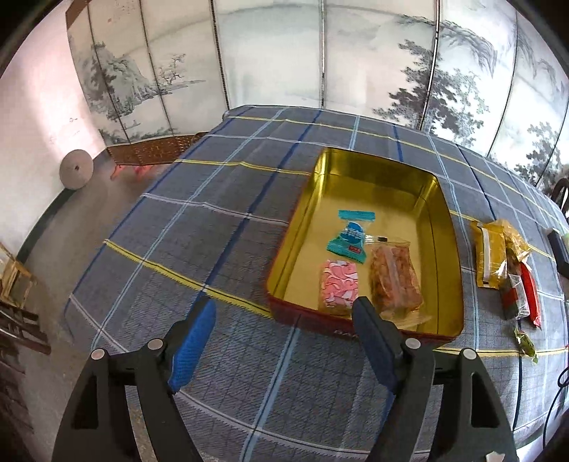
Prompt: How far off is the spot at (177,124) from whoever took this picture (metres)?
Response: About 1.162 metres

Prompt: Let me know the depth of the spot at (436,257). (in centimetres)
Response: About 22.2 centimetres

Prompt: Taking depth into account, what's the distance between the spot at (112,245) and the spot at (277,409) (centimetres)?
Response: About 31.2 centimetres

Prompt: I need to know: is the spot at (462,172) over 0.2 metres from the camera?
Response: Yes

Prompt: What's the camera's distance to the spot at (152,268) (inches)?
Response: About 9.2 inches

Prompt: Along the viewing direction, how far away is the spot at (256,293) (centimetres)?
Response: About 21.2 centimetres

